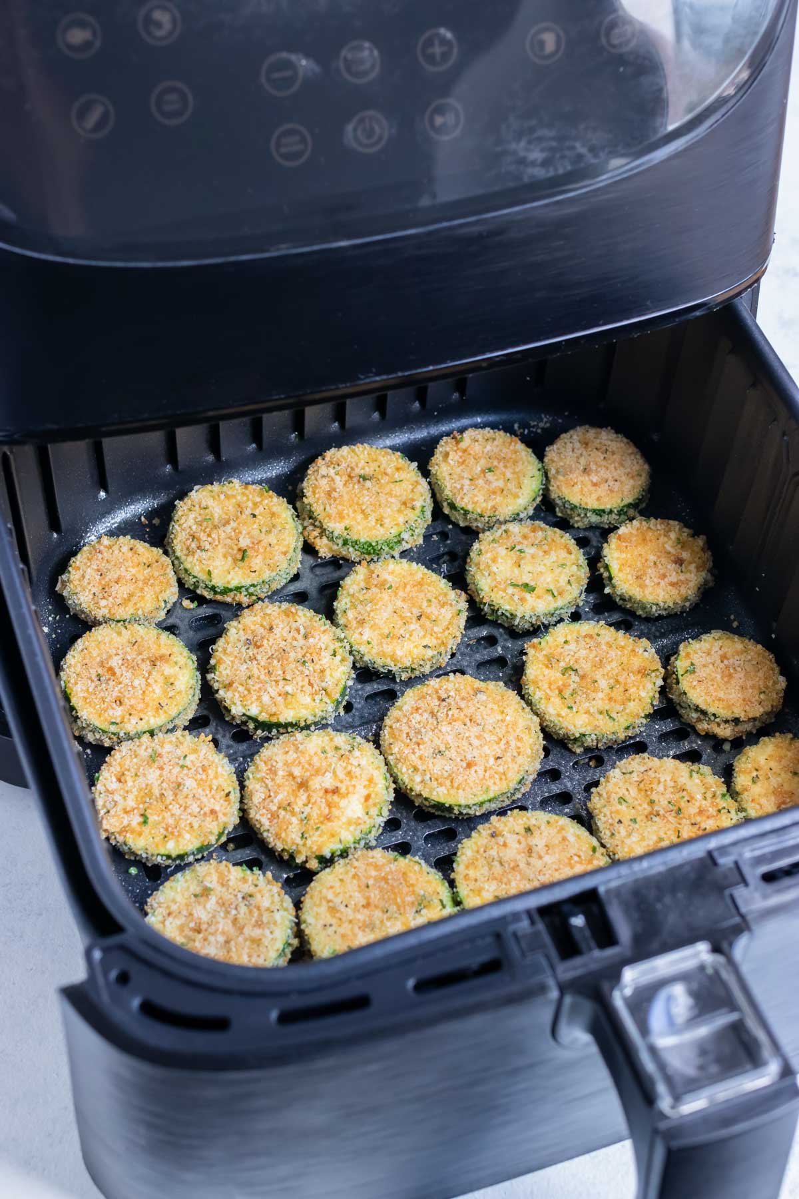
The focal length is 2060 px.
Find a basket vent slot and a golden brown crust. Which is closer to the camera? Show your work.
Basket vent slot: pixel (323, 1010), depth ≈ 51.5 cm
Golden brown crust: pixel (461, 745), depth ≈ 68.5 cm
Comparison: 51.5 < 68.5
Answer: basket vent slot
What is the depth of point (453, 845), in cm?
67.3
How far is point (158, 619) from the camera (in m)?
0.725
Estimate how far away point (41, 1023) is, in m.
0.681
